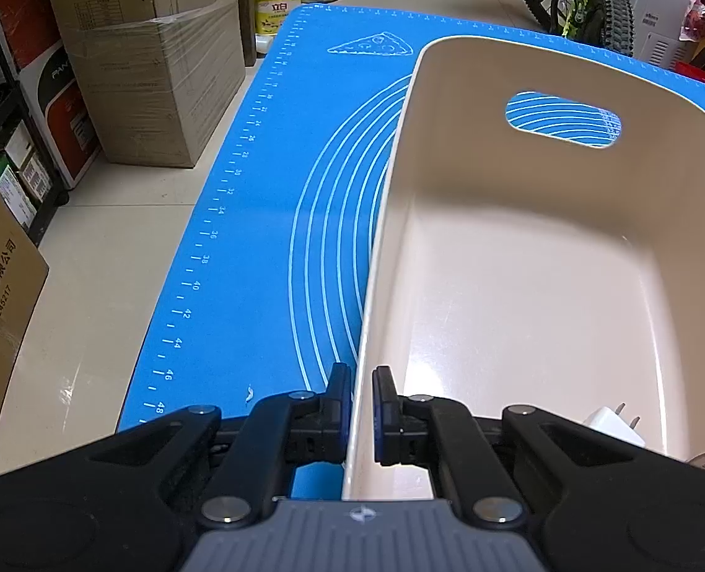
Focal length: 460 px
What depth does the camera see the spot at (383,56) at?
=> Around 16.7 in.
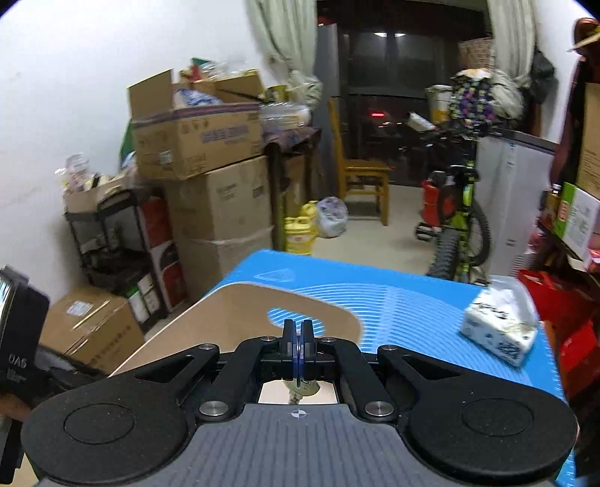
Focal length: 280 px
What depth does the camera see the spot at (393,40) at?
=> Around 84.9 in.
